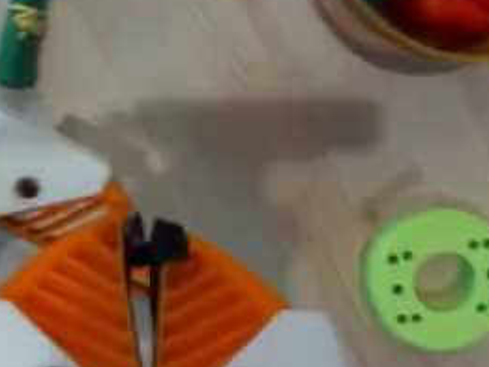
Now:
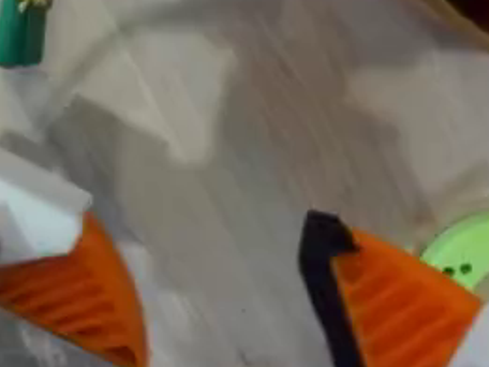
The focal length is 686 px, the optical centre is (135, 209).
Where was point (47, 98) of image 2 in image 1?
[40, 117]
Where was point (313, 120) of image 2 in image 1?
[270, 132]
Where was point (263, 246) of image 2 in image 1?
[231, 245]
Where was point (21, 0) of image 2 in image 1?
[21, 30]
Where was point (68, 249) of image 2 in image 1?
[91, 189]
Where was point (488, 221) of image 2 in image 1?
[420, 212]
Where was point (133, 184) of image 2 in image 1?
hidden
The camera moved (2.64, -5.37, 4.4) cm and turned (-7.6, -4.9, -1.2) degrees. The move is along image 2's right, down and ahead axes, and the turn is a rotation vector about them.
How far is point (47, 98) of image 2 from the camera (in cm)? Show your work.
In image 1: (40, 117)
Lens distortion: small
With the camera's turn undone = (40, 117) rotated by (7.6, 4.9, 1.2) degrees = (100, 22)
Shift in y = 22 - 98 = -76 px
Pixels from centre = 22 - 209 = -187 px
Depth = (focal length * move down - pixels from centre * move ahead) / shift = (686 * (-5.37) - (-187) * 4.4) / (-76) = (-3683.82 - (-822.8)) / (-76) = -2861.02 / (-76) = 37.6 cm
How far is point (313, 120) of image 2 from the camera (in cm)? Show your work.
In image 1: (270, 132)
Lens distortion: small
With the camera's turn undone = (270, 132) rotated by (7.6, 4.9, 1.2) degrees = (339, 39)
Shift in y = 39 - 120 = -81 px
Pixels from centre = 39 - 209 = -170 px
Depth = (focal length * move down - pixels from centre * move ahead) / shift = (686 * (-5.37) - (-170) * 4.4) / (-81) = (-3683.82 - (-748)) / (-81) = -2935.82 / (-81) = 36.2 cm
